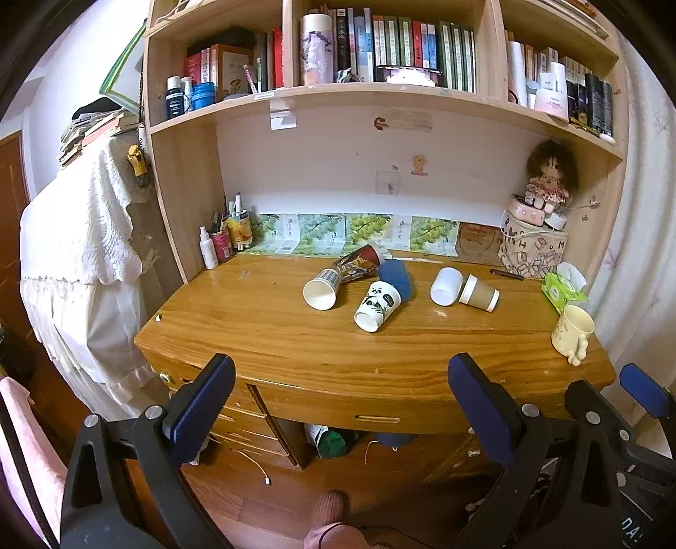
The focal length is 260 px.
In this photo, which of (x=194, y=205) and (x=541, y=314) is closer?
(x=541, y=314)

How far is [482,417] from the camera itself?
7.2 cm

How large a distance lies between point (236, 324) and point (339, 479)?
761 mm

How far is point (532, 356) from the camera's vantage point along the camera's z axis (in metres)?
0.405

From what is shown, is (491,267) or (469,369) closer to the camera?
(469,369)

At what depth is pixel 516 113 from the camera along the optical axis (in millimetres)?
322

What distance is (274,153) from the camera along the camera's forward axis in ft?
2.343

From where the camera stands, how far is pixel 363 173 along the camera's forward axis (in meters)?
0.711

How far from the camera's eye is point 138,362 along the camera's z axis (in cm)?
57.0

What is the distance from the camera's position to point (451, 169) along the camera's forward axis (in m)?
0.654

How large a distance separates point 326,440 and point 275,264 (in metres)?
0.622

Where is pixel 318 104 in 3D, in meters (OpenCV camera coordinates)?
(-0.052, -0.457, 0.553)

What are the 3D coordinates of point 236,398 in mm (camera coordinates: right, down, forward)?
(-223, 253, 493)

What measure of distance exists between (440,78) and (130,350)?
1037 millimetres

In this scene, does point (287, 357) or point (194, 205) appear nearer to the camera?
point (287, 357)

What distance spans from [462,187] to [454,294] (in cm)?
36.1

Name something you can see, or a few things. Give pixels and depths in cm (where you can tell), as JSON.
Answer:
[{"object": "blue cup", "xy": [396, 278]}, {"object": "dark printed cup", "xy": [357, 263], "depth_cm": 61.6}, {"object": "checked paper cup", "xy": [320, 288], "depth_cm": 54.2}, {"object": "panda cup", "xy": [377, 305], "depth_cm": 48.3}, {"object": "brown paper cup", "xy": [479, 293], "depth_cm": 51.2}, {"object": "wooden desk", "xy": [295, 338], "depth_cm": 49.4}]

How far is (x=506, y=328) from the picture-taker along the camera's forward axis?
47.8 cm
